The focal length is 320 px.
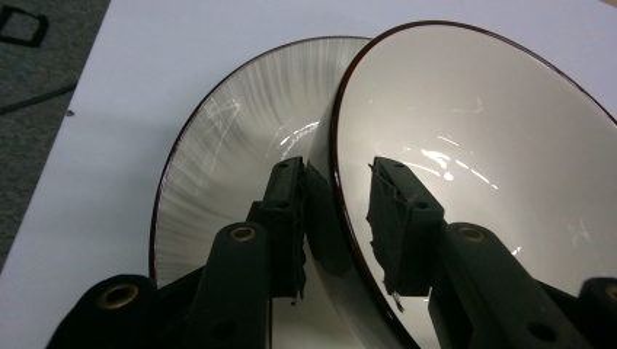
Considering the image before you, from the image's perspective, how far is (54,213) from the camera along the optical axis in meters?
0.108

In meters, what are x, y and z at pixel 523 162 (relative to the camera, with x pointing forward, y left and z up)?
(0.153, -0.104, 0.006)

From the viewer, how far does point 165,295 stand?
6.1cm

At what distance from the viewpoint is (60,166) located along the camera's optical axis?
0.375 ft

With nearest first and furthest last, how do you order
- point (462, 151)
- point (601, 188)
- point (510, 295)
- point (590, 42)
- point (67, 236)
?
1. point (510, 295)
2. point (67, 236)
3. point (601, 188)
4. point (462, 151)
5. point (590, 42)

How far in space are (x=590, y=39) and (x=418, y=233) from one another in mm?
360

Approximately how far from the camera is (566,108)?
0.420 ft

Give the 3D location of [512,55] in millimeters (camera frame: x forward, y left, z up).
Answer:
(125, -82, 48)

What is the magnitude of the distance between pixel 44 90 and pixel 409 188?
93.6 centimetres

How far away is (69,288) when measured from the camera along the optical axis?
101 mm

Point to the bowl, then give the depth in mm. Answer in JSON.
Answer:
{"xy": [466, 137], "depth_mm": 154}

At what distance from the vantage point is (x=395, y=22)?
213mm

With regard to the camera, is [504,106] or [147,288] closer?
[147,288]

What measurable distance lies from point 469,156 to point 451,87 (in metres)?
0.044

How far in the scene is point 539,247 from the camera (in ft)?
0.491

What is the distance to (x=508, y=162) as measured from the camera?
0.157 m

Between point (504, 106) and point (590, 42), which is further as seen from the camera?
point (590, 42)

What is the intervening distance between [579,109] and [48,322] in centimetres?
20.3

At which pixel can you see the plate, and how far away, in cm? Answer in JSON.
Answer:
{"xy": [219, 159], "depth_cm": 11.4}
